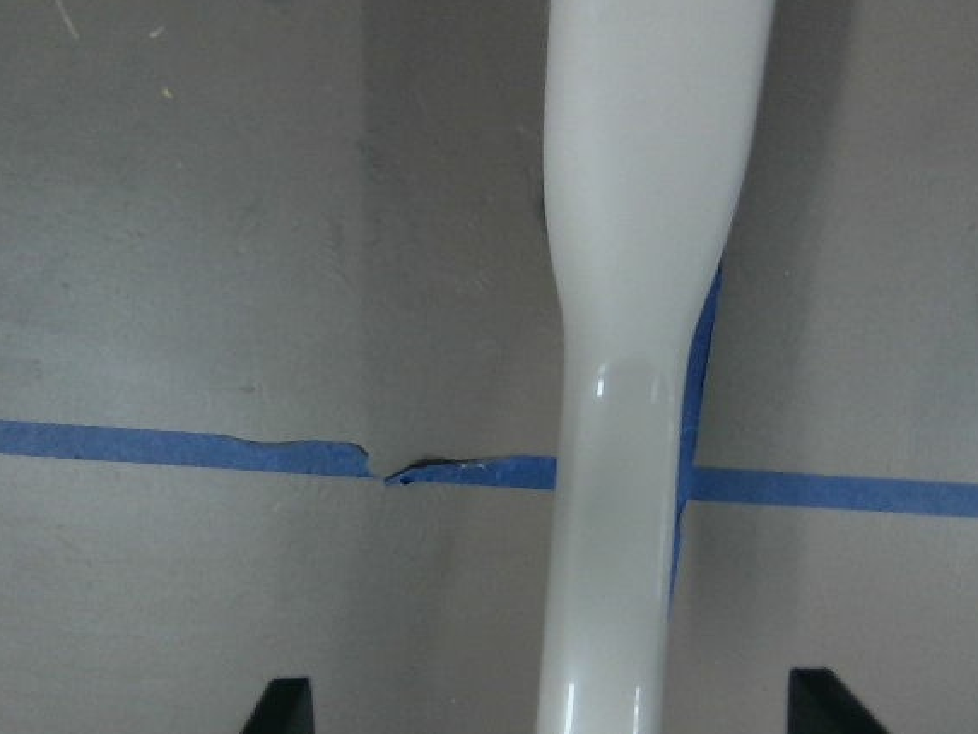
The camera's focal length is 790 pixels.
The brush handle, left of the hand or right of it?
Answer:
Right, no doubt.
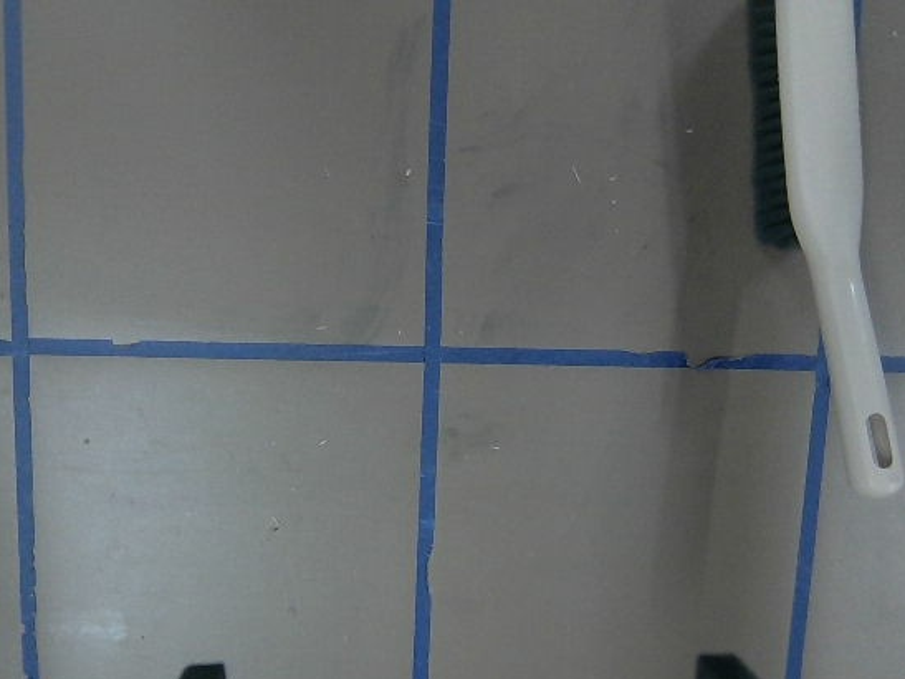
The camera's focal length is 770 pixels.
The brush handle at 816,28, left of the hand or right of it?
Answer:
Right, no doubt.
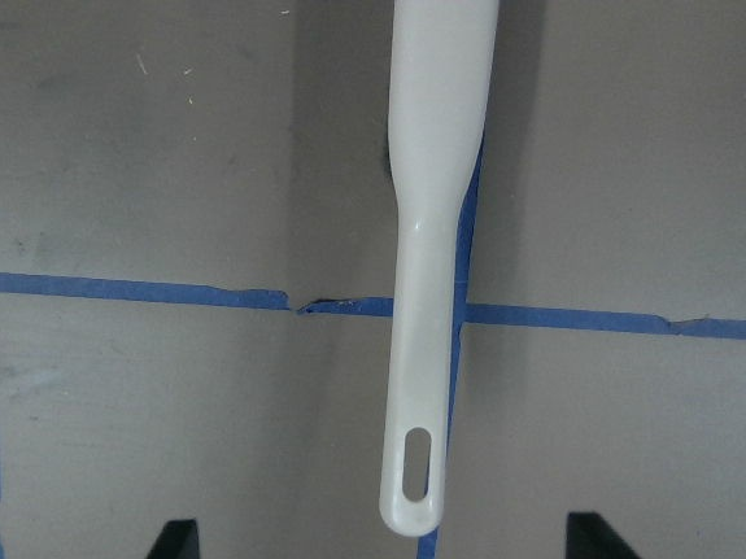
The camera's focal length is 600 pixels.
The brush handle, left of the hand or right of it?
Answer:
Right, no doubt.
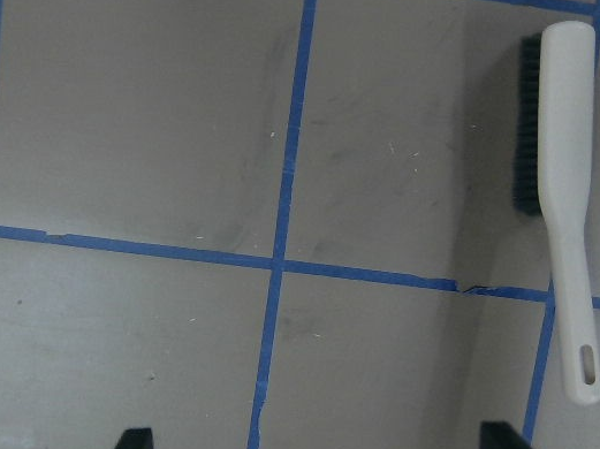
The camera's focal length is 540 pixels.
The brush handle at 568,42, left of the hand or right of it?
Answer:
Right, no doubt.
